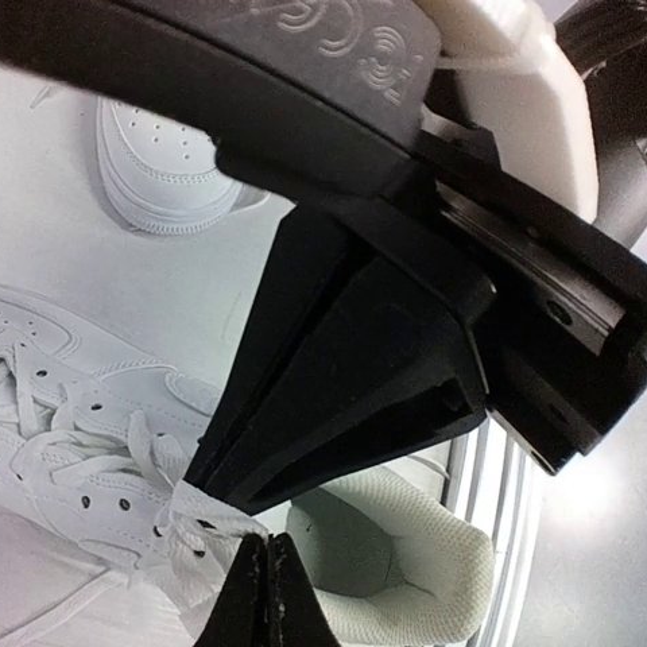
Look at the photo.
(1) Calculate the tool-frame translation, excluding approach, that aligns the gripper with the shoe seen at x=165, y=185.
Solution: Shift 5.5 centimeters left and 5.1 centimeters up.
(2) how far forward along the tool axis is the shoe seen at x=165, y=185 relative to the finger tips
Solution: About 16.6 centimeters along the axis.
